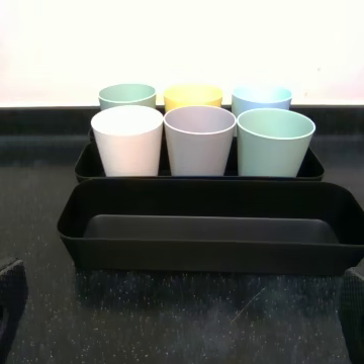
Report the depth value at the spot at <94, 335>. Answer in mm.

239 mm.

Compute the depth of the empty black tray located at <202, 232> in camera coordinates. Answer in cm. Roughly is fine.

33 cm.

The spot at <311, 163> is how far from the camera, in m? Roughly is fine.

0.37 m.

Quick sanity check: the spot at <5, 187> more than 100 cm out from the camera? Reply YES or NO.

NO.

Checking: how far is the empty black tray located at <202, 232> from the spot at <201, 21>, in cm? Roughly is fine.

28 cm.

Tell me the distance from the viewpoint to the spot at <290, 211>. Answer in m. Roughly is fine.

0.34 m.

